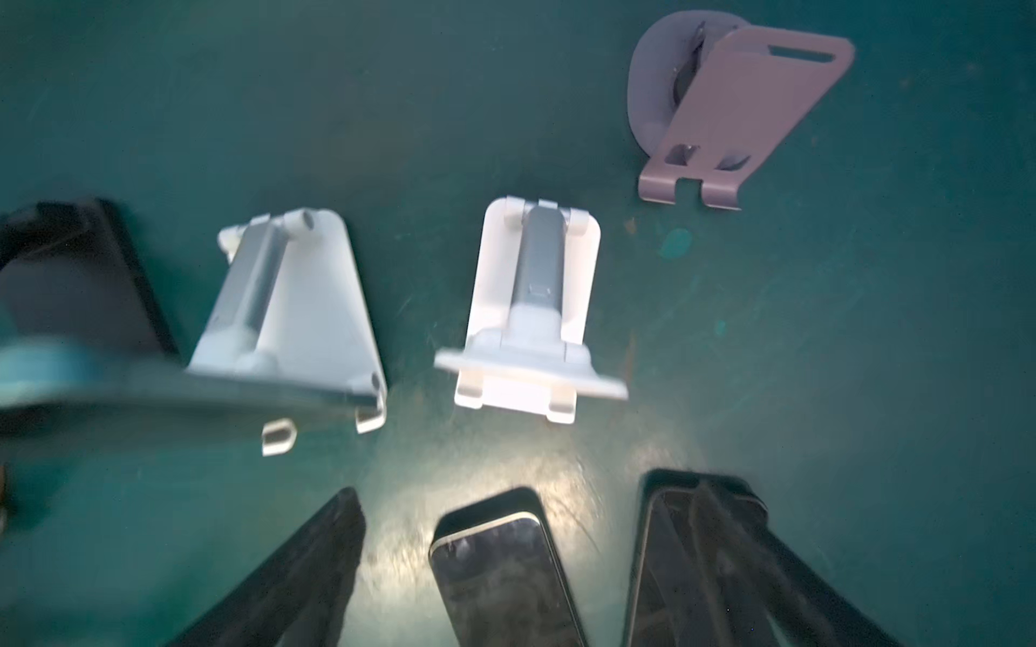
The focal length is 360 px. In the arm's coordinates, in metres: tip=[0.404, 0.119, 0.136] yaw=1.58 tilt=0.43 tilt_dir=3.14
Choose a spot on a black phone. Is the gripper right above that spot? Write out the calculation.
Black phone: at (498, 571)
Where the gripper would land: (518, 397)
Gap right in the picture ~ -0.011 m
Gap up in the picture ~ -0.104 m
Picture right, in the arm's axes = (cos(yaw), sin(yaw)) = (cos(1.58), sin(1.58)) = (-0.009, 1.000)
Picture up, in the arm's axes = (-sin(yaw), cos(yaw)) = (-1.000, -0.009)
Move = gap right * picture right + gap up * picture up = -0.011 * (-0.009, 1.000) + (-0.104) * (-1.000, -0.009) = (0.104, -0.010) m
Target = tip + move = (0.404, 0.119) + (0.104, -0.010) = (0.508, 0.109) m
Length of the move = sqrt(0.104**2 + (-0.010)**2) = 0.104 m
Lined up (within 0.02 m)? 0.104 >= 0.02, so no
